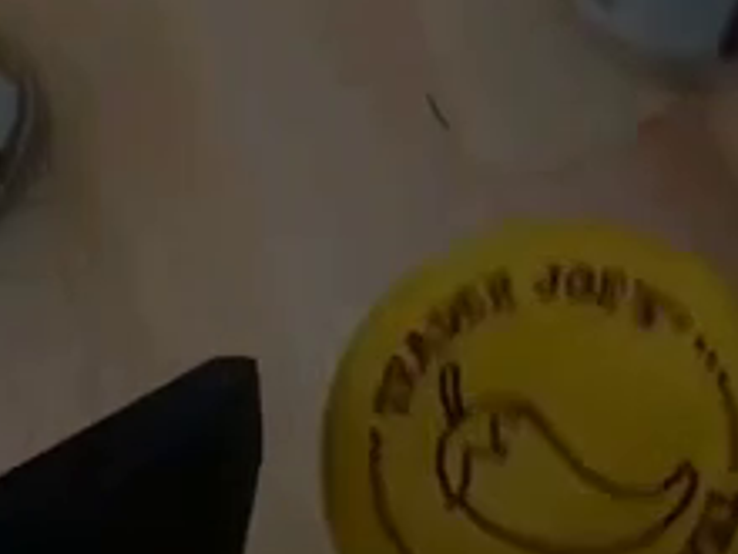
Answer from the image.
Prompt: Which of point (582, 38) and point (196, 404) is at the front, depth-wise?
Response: point (196, 404)

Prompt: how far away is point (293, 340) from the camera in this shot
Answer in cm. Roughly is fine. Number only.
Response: 23

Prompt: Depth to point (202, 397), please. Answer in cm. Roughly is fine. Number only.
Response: 9

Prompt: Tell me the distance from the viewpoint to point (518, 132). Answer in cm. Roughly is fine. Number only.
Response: 23

